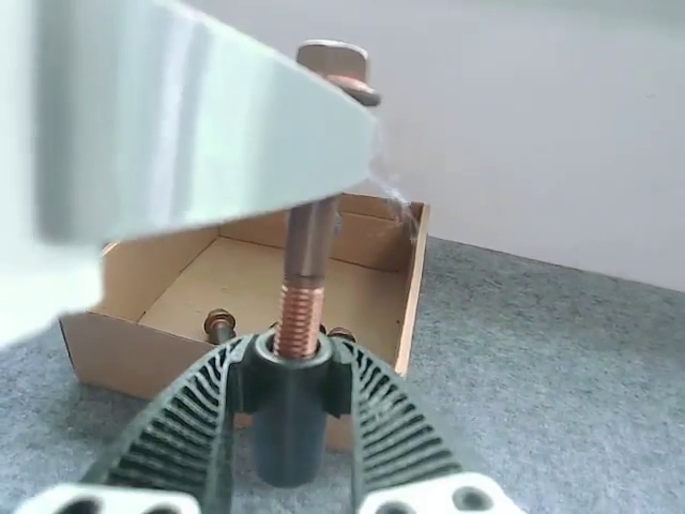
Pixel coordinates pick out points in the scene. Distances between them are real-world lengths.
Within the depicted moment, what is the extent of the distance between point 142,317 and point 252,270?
0.10 meters

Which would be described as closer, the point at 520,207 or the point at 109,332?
the point at 109,332

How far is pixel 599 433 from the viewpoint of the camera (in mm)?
285

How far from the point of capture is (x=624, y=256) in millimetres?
417

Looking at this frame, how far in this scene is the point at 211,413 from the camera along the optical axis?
9.4cm

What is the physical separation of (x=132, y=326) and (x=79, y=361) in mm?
55

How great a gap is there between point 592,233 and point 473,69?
0.566ft

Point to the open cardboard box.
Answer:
(412, 289)

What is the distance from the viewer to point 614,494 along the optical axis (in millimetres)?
251

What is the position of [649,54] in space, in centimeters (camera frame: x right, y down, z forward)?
(22.0, -13.7, 34.1)

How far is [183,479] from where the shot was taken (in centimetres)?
7.8

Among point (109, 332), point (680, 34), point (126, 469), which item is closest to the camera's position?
point (126, 469)

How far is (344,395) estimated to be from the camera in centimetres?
10.9

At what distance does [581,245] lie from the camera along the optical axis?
423 millimetres

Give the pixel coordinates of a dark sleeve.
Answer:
(287, 411)

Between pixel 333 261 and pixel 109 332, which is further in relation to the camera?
pixel 333 261

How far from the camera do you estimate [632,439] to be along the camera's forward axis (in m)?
0.28

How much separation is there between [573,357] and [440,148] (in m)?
0.20

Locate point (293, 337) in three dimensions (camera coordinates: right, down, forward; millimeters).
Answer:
(-9, 19, 107)
